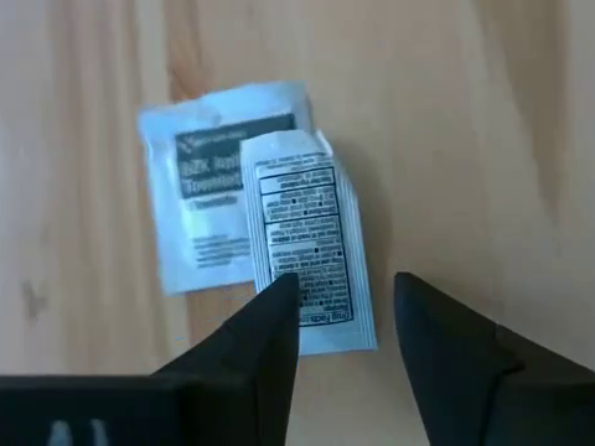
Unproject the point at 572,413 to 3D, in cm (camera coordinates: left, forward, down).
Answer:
(-3.1, 4.4, 2.2)

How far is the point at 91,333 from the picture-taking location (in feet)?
0.394

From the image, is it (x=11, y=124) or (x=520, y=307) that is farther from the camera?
(x=11, y=124)

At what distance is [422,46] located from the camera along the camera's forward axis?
11.2 centimetres

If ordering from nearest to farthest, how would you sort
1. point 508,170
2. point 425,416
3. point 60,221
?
point 425,416
point 508,170
point 60,221

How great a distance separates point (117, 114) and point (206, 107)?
0.029 m

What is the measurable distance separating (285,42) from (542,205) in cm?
8.5

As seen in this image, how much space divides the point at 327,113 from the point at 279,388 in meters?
0.074

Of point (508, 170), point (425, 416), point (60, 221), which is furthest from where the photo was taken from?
point (60, 221)

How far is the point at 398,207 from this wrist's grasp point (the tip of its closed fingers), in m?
0.027

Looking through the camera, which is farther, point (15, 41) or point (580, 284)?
point (15, 41)

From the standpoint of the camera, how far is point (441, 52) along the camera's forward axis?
0.364ft

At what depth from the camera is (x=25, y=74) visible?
0.434 ft

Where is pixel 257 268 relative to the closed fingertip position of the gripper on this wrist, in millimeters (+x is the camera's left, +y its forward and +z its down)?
(26, 3, -8)

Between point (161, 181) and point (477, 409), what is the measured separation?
9.9 cm

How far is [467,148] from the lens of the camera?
10.7cm

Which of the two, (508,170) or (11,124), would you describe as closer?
(508,170)

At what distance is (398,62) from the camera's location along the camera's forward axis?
4.43 inches

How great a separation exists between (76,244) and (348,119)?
0.089m

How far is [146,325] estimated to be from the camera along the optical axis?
0.117 meters

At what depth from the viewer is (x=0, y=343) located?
0.124 meters

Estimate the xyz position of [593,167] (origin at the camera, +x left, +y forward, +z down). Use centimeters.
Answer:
(-7.8, 10.1, -1.5)

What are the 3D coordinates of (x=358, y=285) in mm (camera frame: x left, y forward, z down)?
(-17, 107, 17)

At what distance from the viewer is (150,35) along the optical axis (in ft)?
0.414

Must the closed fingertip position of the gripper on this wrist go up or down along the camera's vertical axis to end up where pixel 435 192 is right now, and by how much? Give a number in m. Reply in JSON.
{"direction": "up", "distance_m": 0.028}

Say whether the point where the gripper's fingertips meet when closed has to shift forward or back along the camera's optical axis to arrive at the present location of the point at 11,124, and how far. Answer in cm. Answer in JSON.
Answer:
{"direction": "forward", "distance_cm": 2.2}

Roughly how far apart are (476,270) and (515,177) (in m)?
0.027
